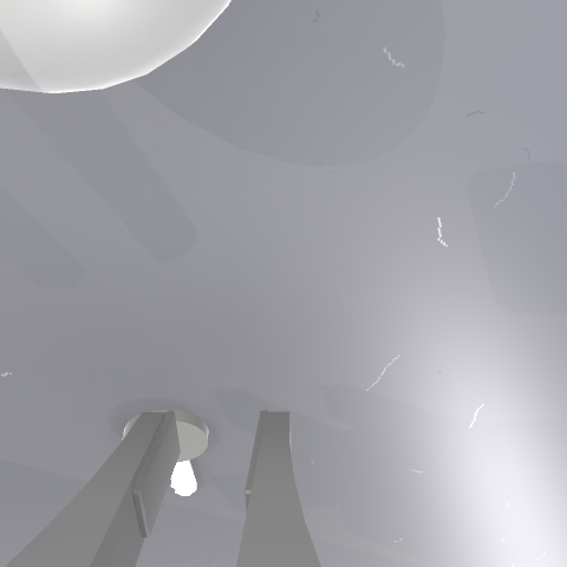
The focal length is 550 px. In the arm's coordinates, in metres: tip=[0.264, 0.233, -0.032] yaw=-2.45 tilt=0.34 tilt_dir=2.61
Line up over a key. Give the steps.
Key: at (189, 445)
Going straight down, the gripper lands at: (222, 365)
Error right in the picture ≈ -0.013 m
Error up in the picture ≈ -0.031 m
Picture right, in the arm's axes = (cos(yaw), sin(yaw)) = (cos(-2.45), sin(-2.45)) = (-0.770, -0.638)
Picture up, in the arm's axes = (-sin(yaw), cos(yaw)) = (0.638, -0.770)
Move = error right · picture right + error up · picture up = -0.013 · (-0.770, -0.638) + (-0.031) · (0.638, -0.770) = (-0.010, 0.032) m
Goal = tip + move = (0.264, 0.233) + (-0.010, 0.032) = (0.254, 0.265) m
Length of the move = √((-0.010)² + 0.032²) = 0.034 m
Lined up before moving (within 0.02 m)? 0.034 ≥ 0.02, so no
